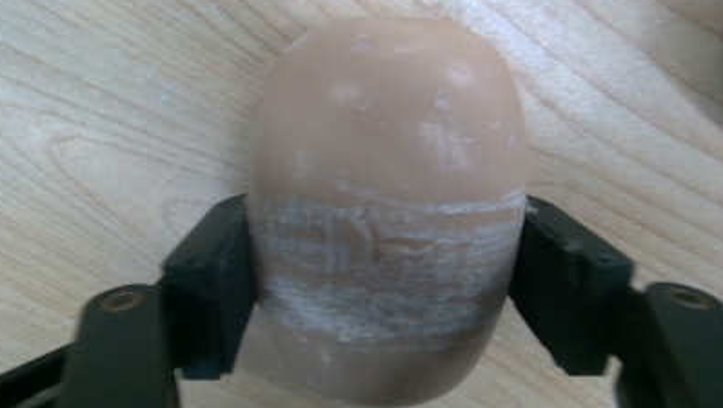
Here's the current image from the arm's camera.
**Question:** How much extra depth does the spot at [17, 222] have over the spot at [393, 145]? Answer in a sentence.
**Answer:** The extra depth of the spot at [17, 222] over the spot at [393, 145] is 0.036 m.

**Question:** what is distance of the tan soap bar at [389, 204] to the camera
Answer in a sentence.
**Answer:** The tan soap bar at [389, 204] has a depth from the camera of 0.067 m.

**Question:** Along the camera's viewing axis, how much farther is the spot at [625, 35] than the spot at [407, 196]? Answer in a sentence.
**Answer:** Compared with the spot at [407, 196], the spot at [625, 35] is farther from the lens by 0.021 m.

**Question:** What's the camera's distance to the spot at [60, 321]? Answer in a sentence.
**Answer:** The distance between the camera and the spot at [60, 321] comes out to 0.112 m.

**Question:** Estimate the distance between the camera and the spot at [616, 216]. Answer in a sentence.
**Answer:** The spot at [616, 216] has a depth from the camera of 0.103 m.

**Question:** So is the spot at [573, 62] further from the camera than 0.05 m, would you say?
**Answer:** yes

